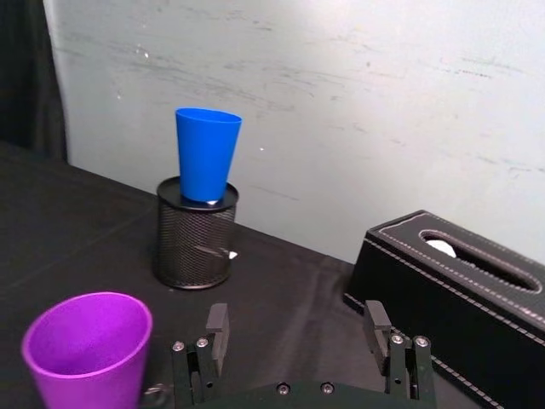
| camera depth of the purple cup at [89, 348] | 22.1 cm |
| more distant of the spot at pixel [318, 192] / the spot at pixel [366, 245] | The spot at pixel [318, 192] |
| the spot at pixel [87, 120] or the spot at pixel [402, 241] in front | The spot at pixel [402, 241] |
